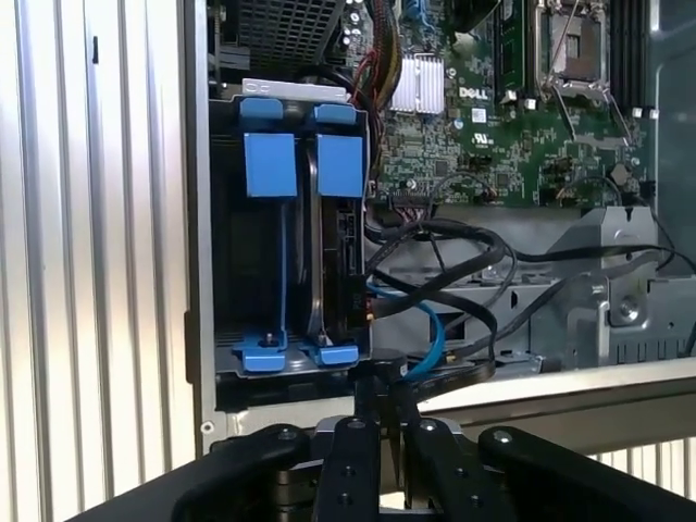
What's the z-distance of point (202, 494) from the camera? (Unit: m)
Maybe 0.081 metres.
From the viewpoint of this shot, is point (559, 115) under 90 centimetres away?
yep
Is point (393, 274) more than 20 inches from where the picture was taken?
nope
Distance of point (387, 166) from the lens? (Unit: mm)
It's about 336 millimetres away.
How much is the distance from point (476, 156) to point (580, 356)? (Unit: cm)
Just about 18.7 centimetres.
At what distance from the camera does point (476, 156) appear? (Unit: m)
It's roughly 0.358 metres from the lens.
